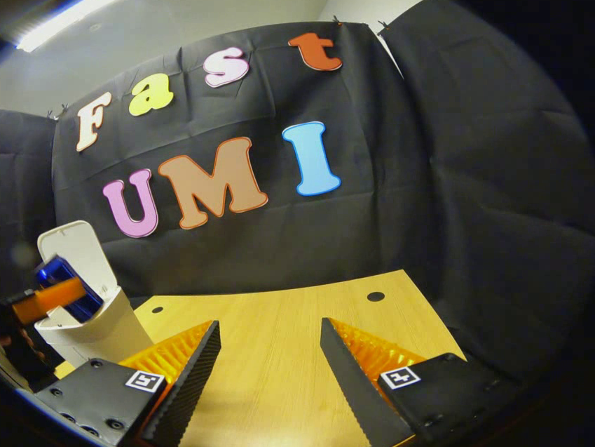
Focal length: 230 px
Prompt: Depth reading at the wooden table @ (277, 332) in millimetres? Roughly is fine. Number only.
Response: 560

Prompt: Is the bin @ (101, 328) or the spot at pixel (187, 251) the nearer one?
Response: bin @ (101, 328)

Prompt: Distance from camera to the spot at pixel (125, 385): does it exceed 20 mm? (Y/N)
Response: Y

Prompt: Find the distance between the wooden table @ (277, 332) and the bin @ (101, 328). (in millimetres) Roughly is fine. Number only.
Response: 446

